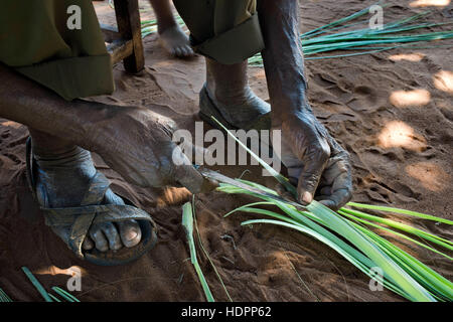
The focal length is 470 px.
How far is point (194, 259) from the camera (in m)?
0.646
